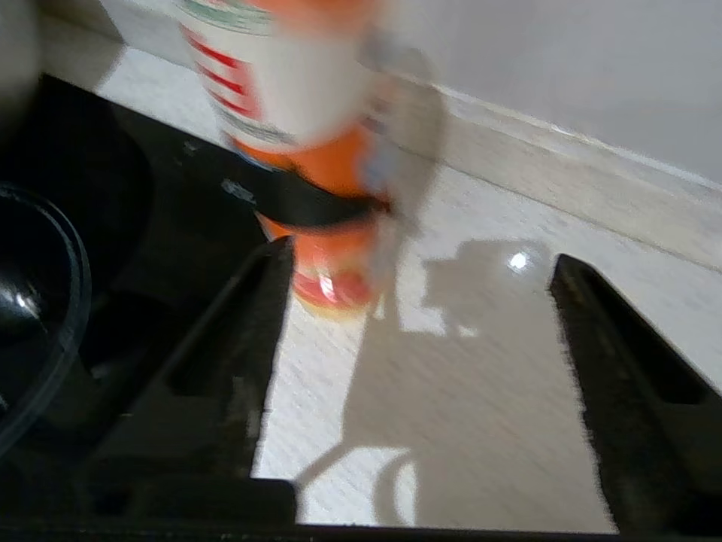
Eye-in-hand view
I want to know how far the point at (419, 274) is from the point at (587, 78). Use meters.
Answer: 0.144 m
What distance is the black hob at (7, 301) from the camera at? Use meters.
Answer: 0.263 m
Check which of the point at (535, 189) and the point at (115, 411) is farther from the camera.
Answer: The point at (535, 189)
quick check: the point at (474, 469) or the point at (419, 274) closer to cam?
Answer: The point at (474, 469)
Work out how far the point at (335, 379) is from the camera's viewpoint. Use meters.
Answer: 0.242 m
Estimate depth: the point at (587, 78). Use meters.
Answer: 0.267 m
Estimate the distance that separates the point at (535, 189) and the black hob at (7, 301). Use meters.
Answer: 0.302 m
The point at (644, 197) closer than 0.22 m to the lens? (yes/no)
Answer: No
